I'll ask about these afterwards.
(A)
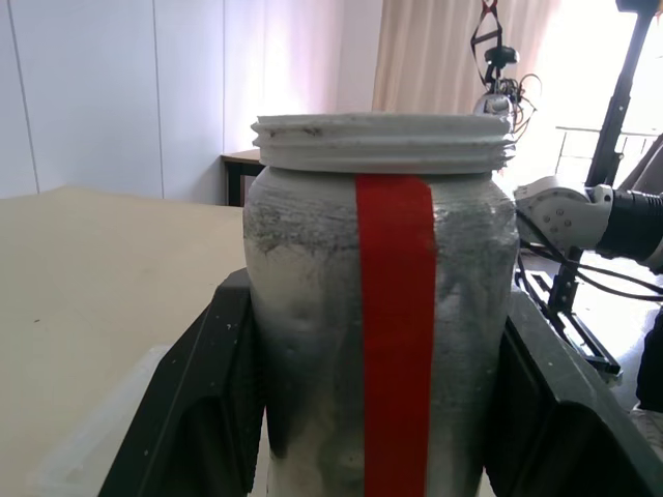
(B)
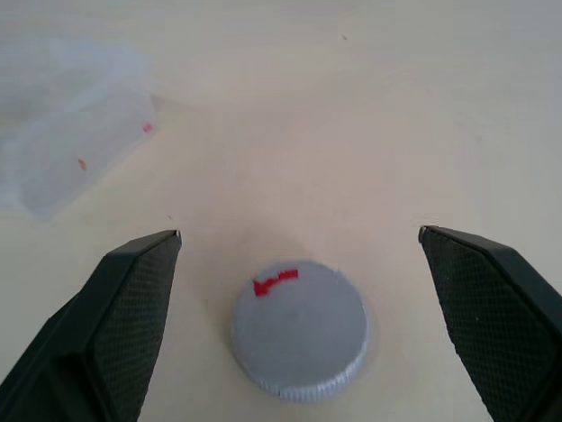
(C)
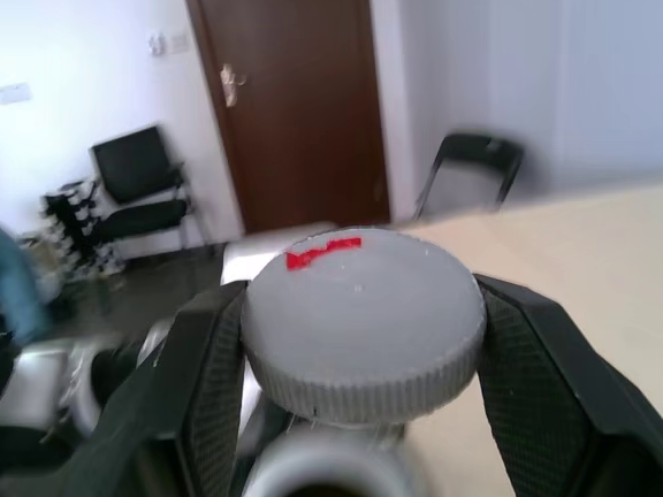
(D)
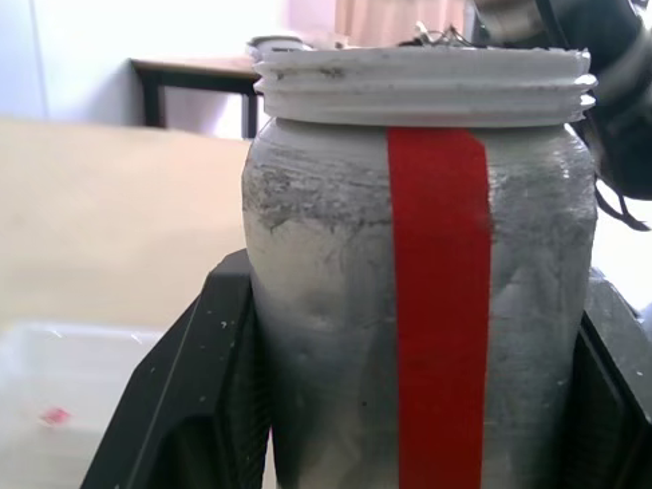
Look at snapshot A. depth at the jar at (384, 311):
5.8cm
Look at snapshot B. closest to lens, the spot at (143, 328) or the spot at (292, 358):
The spot at (143, 328)
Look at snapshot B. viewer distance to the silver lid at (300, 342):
12.9cm
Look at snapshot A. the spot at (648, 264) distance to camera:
32.7cm
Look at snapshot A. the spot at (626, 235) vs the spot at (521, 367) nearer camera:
The spot at (521, 367)
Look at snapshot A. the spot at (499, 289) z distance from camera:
6.3cm
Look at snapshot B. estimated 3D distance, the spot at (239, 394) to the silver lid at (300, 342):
2.8cm
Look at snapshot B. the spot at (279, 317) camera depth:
13.5cm
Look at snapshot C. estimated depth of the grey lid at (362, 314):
8.8cm
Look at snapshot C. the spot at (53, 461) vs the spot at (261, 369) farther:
The spot at (53, 461)
